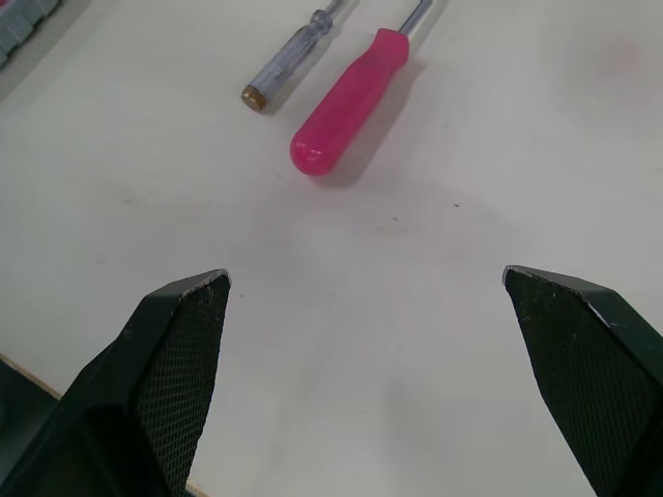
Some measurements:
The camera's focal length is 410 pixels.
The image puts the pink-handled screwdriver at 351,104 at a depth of 7 inches.
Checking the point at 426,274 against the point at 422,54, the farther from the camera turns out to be the point at 422,54.
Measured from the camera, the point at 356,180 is 7 inches away.
